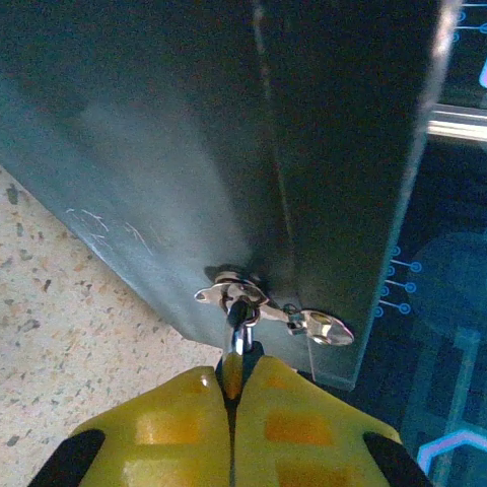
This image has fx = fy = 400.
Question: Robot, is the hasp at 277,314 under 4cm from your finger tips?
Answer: Yes

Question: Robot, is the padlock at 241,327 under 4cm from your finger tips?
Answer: Yes

